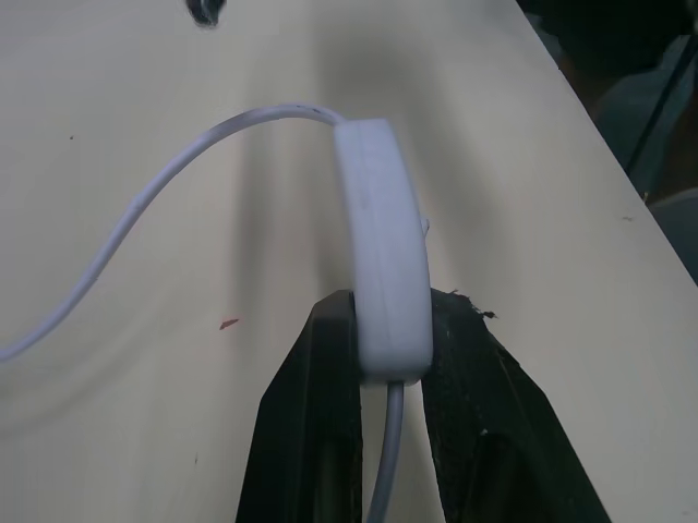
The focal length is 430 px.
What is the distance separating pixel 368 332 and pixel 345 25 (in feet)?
0.868

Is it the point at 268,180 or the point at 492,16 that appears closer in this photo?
the point at 268,180

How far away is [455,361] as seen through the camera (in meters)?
0.067

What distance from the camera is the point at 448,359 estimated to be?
0.225ft

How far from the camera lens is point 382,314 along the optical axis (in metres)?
0.072

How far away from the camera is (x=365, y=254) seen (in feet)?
0.247

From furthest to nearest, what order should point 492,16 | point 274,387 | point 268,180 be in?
point 492,16 → point 268,180 → point 274,387

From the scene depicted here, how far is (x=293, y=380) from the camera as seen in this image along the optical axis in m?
0.068

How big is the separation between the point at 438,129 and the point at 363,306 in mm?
159

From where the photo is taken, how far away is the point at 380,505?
87 millimetres

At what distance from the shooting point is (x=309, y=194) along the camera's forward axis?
0.628 feet

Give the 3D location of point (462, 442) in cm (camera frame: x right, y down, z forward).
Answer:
(1.7, 2.7, 6.5)

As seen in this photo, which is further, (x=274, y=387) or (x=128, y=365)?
(x=128, y=365)

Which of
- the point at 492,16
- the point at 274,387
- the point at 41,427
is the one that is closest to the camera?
the point at 274,387

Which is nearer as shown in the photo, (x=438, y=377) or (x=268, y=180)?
(x=438, y=377)

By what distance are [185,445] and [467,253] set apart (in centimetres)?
11.7

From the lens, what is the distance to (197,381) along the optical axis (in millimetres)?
145

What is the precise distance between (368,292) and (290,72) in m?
0.219

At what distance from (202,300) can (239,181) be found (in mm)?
64

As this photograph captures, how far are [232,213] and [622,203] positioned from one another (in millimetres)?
161

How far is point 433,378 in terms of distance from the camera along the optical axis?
0.074m

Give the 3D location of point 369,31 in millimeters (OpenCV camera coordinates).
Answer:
(13, -147, 270)

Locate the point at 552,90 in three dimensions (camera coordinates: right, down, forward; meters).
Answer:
(0.103, -0.087, 0.216)
